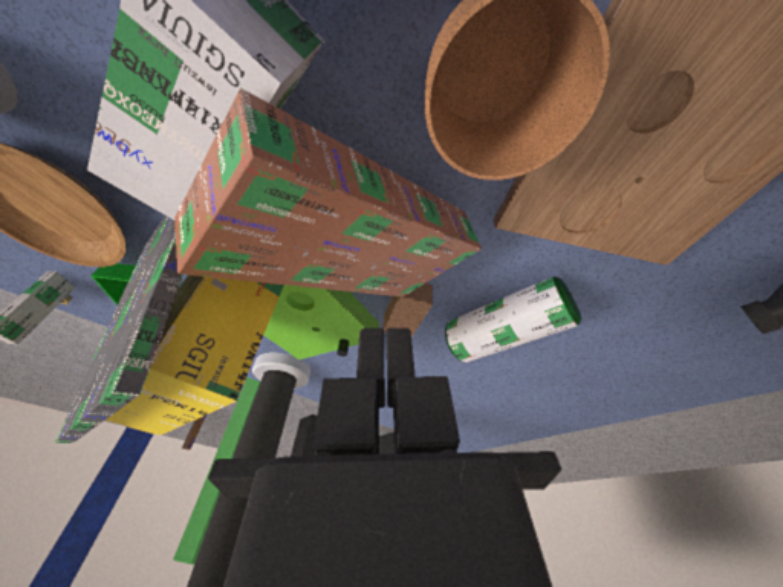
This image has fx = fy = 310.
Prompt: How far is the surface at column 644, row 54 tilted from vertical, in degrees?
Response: 90°

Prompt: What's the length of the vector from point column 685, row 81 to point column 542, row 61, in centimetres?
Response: 9 cm

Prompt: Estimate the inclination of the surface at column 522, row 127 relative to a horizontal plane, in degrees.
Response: 84°

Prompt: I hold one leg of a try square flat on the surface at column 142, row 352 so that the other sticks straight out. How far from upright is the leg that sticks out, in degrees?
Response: 90°

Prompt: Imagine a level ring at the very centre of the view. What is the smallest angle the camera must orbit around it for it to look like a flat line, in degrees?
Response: 41°

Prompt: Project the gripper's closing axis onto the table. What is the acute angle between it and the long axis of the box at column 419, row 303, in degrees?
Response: 74°

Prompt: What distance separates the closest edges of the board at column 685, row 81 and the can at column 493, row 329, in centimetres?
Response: 4 cm

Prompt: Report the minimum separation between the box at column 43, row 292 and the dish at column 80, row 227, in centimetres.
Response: 7 cm

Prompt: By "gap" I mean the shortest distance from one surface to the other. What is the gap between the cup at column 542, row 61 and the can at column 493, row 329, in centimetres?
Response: 15 cm

